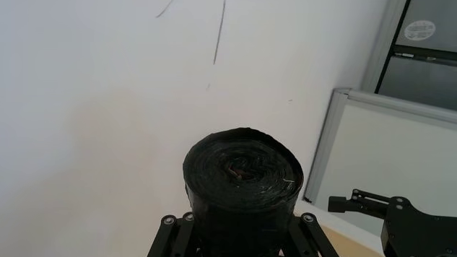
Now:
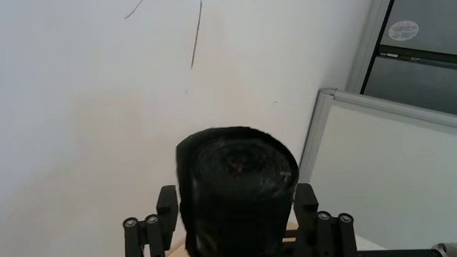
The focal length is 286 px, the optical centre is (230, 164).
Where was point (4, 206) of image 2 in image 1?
[47, 187]
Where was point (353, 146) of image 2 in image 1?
[367, 146]
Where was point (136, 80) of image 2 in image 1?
[164, 75]
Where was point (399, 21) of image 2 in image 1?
[415, 21]
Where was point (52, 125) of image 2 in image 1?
[90, 115]
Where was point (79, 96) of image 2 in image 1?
[114, 88]
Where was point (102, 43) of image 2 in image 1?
[135, 40]
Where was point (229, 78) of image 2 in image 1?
[248, 75]
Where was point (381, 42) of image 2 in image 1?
[396, 42]
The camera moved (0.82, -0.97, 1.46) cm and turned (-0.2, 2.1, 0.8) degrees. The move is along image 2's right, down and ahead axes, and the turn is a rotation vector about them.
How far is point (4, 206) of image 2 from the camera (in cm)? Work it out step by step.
Same point in image 1: (47, 187)
Lens distortion: small
Without the rotation = (47, 187) rotated by (0.2, -2.1, -0.8) degrees = (32, 189)
Parallax in x = 32 - 4 = 28 px
Pixels from centre = 32 - 230 = -198 px
Depth = (focal length · move right - pixels from centre · move ahead) / parallax = (286 · 0.82 - (-198) · 1.46) / 28 = (234.52 - (-289.08)) / 28 = 523.6 / 28 = 18.7 cm
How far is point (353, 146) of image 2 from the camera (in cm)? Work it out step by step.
Same point in image 1: (367, 146)
Lens distortion: small
Without the rotation = (367, 146) rotated by (0.2, -2.1, -0.8) degrees = (354, 143)
Parallax in y = 143 - 146 = -3 px, too small to triangulate
Depth by eye ≈ 71.3 cm
